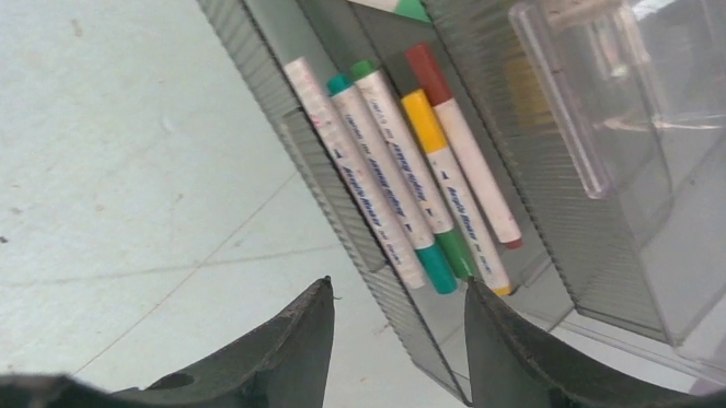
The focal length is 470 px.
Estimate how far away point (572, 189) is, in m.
0.181
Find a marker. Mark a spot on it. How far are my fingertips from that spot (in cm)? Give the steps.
Where the fingertips would meet: pixel (398, 289), depth: about 14.9 cm
Marker: pixel (421, 57), depth: about 22.8 cm
Forward = object depth - fingertip depth = 22.8 - 14.9 = 7.9 cm
Right of the fingertips: about 1.0 cm
Down from the fingertips: about -10.3 cm
Total distance = sqrt(forward^2 + right^2 + down^2) = sqrt(7.9^2 + 1.0^2 + (-10.3)^2) = 13.0 cm
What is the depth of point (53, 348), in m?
0.228
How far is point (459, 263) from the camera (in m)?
0.252
